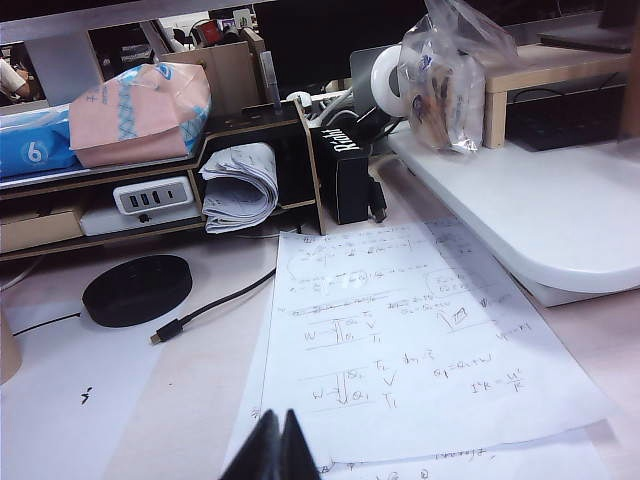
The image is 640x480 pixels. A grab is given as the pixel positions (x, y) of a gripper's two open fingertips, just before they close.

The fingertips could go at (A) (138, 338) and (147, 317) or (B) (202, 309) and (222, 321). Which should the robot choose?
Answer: B

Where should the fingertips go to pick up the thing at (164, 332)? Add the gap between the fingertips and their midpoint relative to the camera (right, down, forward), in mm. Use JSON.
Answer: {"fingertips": [[165, 319], [186, 341]], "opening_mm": 44, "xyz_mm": [-128, 79, 390]}

